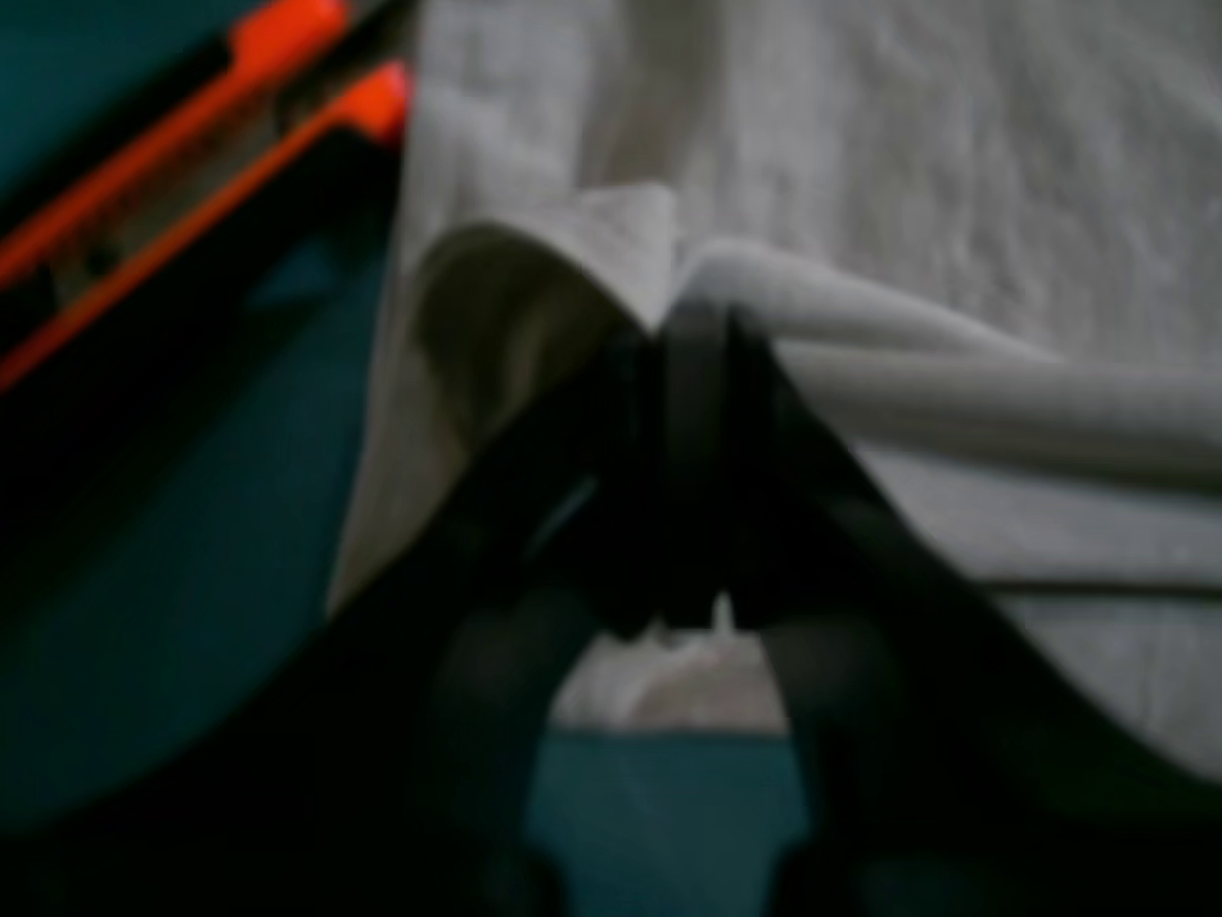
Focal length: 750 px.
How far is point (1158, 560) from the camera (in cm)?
14.7
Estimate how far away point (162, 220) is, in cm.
13.0
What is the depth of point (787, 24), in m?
0.154
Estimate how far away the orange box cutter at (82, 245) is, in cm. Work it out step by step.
Physical span ≈ 3.5 cm
Opposite edges: (28, 178), (164, 347)
Apparent span = √((164 − 28)² + (347 − 178)²) = 217 px
Distance = focal length × physical span ÷ apparent span = 750 × 3.5 ÷ 217 = 12.1 cm
